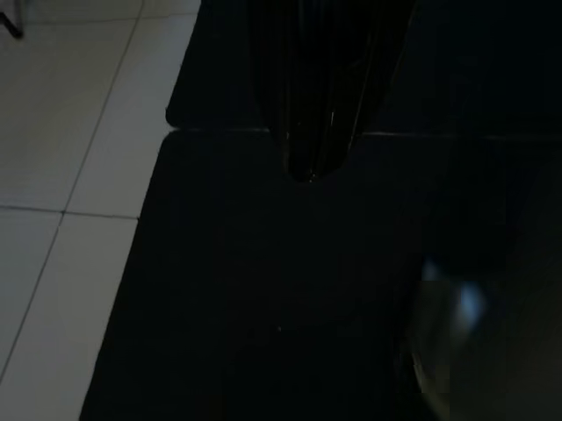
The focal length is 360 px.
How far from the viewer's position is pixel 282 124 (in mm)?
79

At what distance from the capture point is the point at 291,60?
6.5 cm

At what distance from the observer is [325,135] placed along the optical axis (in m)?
0.082

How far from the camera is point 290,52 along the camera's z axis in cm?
6.5

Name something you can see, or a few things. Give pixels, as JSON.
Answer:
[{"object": "black mat", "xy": [289, 289]}]
